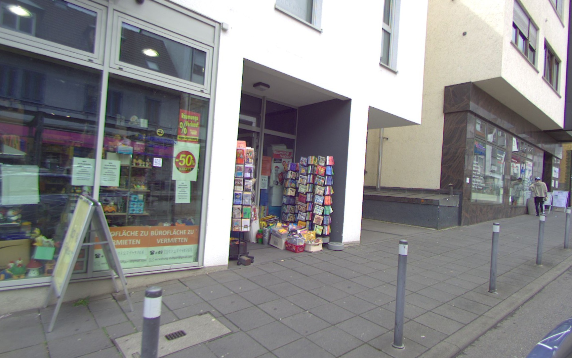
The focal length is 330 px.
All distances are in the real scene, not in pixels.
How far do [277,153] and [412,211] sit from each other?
4.94 m

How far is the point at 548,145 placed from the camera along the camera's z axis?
644 inches

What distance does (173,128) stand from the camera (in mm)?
4293

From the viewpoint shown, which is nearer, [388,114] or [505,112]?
[388,114]

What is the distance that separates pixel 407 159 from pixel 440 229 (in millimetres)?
3345

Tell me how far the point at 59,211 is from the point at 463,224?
1081 cm

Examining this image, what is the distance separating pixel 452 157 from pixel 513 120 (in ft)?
14.0

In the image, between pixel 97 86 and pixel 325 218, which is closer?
pixel 97 86

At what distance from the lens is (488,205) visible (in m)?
11.5

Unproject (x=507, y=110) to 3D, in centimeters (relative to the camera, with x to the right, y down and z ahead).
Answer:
(848, -252, 1260)

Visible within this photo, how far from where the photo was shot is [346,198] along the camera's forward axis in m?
6.73

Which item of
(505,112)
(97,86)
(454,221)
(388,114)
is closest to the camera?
(97,86)

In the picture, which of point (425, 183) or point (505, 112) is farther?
point (505, 112)

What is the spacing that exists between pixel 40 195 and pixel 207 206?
4.34 metres

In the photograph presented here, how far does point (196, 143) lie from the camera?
4.54 m

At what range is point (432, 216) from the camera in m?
9.63

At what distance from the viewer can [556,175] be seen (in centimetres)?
1811

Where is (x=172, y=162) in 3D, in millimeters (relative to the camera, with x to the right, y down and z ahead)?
(-1506, -214, 4345)

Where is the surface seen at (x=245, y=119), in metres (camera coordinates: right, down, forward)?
(-1.06, -1.49, 8.55)

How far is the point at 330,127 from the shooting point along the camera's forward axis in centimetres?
708

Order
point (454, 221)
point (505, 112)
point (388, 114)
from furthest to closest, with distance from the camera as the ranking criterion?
1. point (505, 112)
2. point (454, 221)
3. point (388, 114)

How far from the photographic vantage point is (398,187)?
39.4 ft

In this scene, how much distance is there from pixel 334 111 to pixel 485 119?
7238mm
